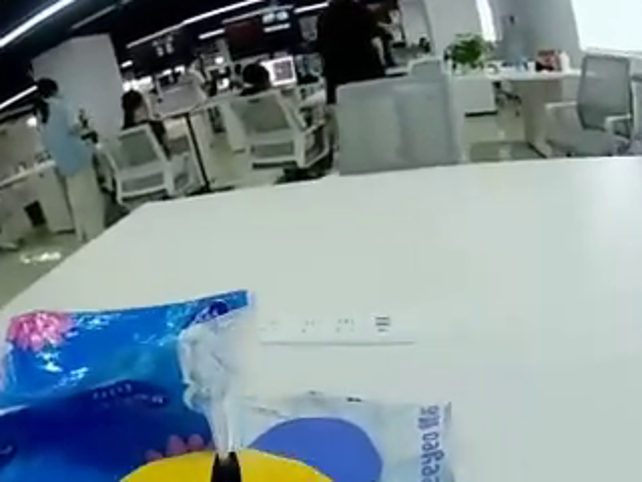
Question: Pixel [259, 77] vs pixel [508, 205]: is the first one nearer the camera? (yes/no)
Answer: No.

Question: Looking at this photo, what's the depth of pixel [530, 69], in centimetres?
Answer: About 290.9 cm.

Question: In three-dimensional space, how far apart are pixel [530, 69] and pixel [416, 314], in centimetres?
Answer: About 326.9 cm.

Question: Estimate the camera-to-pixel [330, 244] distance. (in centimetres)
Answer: About 67.4 cm.

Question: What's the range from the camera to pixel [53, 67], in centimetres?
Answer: About 444.0 cm.

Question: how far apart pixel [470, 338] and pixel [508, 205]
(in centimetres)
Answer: About 36.6 cm.

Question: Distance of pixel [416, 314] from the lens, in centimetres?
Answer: About 46.4 cm.

